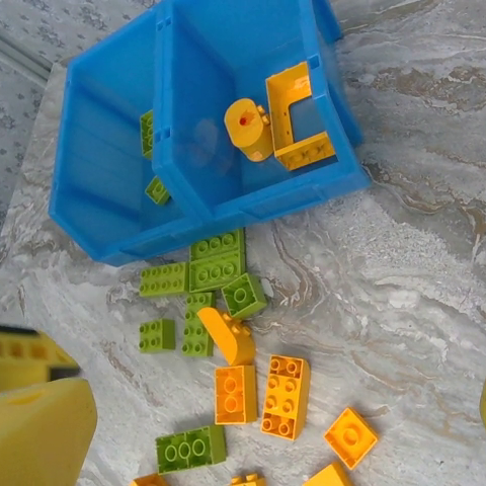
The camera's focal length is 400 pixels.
Q1. If detections are sorted by top-left-origin y in descending order, which comes first, the small green lego at (x=243, y=294) or the orange brick at (x=236, y=399)?
A1. the orange brick

Q2. Which way would a fan aimed from the small green lego at (x=243, y=294) at the lime green brick at (x=166, y=278) push the air, left or right as seen by the camera?
A2. left

